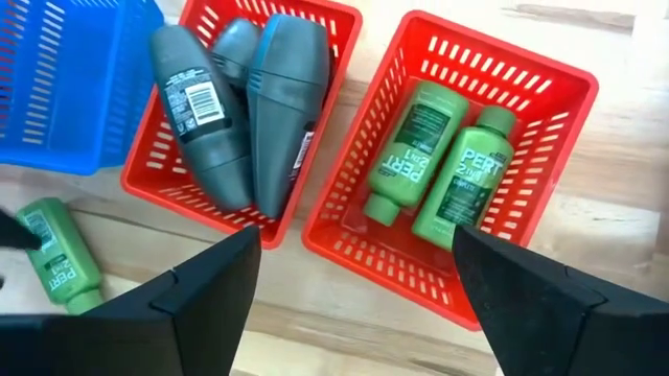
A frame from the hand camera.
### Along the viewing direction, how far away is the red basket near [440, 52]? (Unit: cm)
About 21.5cm

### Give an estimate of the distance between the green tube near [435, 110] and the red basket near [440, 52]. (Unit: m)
About 0.036m

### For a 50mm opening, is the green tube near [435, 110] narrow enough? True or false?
True

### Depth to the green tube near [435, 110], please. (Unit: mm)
About 220mm

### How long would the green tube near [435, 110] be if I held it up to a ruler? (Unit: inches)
About 3.9in

